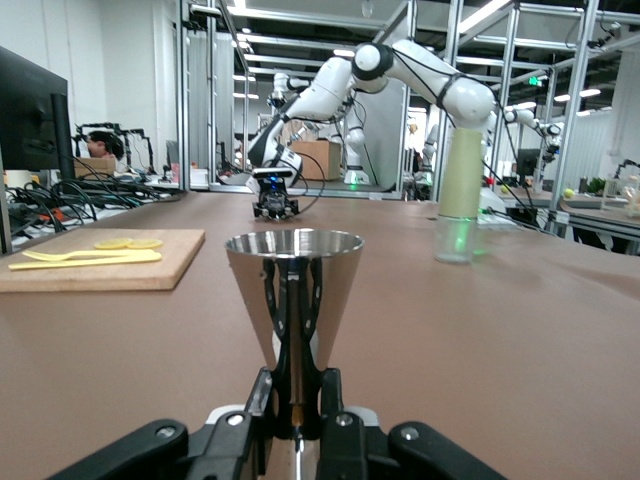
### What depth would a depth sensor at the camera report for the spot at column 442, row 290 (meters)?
About 0.538 m

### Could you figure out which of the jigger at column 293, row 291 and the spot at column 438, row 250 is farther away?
The spot at column 438, row 250

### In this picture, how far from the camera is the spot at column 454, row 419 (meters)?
About 0.261 m

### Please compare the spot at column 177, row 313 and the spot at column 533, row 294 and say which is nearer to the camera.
The spot at column 177, row 313

